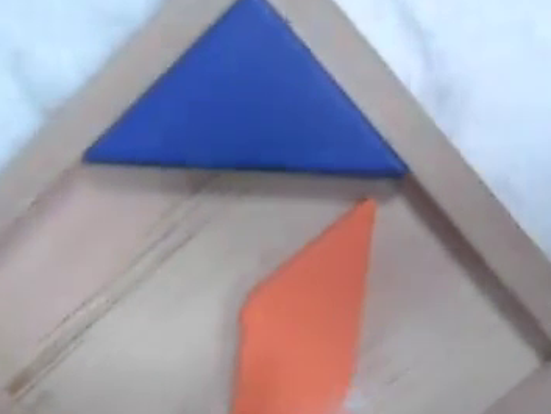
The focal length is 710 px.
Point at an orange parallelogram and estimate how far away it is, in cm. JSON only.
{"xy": [302, 325], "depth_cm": 15.0}
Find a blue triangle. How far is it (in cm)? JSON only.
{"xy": [245, 107], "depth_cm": 13.4}
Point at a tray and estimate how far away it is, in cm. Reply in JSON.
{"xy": [481, 230], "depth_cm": 14.1}
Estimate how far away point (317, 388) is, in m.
0.155
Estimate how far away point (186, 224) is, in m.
0.145
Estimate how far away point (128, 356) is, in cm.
15.5
